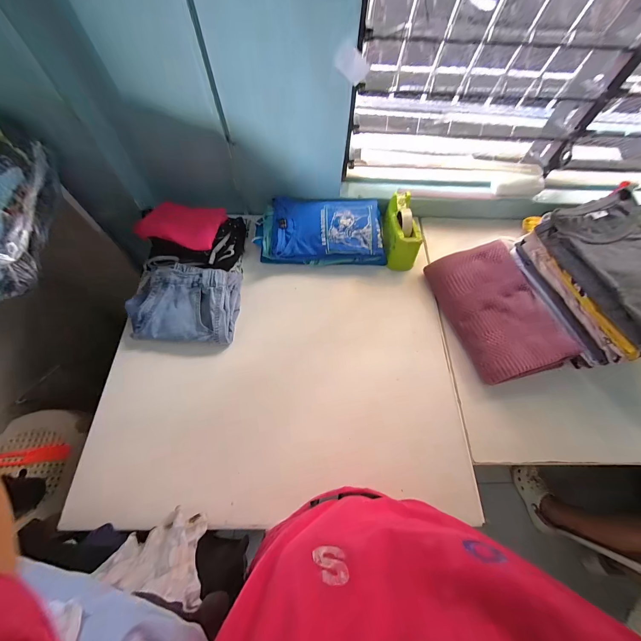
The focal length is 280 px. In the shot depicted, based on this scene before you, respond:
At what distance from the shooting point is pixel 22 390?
87.5 cm

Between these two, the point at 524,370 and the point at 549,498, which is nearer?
the point at 524,370

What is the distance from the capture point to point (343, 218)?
29.75 inches

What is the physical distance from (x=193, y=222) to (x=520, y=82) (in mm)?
1135

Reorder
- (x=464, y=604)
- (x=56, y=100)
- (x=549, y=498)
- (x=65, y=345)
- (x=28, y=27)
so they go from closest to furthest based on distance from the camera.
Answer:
(x=464, y=604), (x=28, y=27), (x=56, y=100), (x=549, y=498), (x=65, y=345)

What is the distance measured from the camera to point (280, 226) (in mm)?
767

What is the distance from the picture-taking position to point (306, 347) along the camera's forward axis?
2.842 feet

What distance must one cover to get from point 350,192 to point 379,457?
2.541 ft

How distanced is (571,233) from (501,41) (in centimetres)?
141.9

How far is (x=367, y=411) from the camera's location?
797 millimetres

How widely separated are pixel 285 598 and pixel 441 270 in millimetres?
711

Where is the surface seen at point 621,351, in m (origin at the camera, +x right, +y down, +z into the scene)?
(0.606, 0.063, 0.559)

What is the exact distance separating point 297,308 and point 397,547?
66.9cm

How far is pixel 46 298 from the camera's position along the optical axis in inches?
46.15

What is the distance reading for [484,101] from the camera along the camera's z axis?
2.997 ft

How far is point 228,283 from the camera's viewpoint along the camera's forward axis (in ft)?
2.258

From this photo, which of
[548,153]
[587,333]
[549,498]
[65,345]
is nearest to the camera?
[587,333]

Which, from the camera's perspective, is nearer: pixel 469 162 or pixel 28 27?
pixel 28 27

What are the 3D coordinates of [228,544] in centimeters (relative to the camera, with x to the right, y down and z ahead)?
(-16.6, 40.4, 50.2)

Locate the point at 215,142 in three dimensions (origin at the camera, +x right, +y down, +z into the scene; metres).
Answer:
(-0.261, -0.444, 0.694)

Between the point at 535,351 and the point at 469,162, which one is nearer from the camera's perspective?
the point at 535,351

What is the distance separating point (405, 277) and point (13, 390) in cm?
121.5

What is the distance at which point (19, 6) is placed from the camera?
434 mm
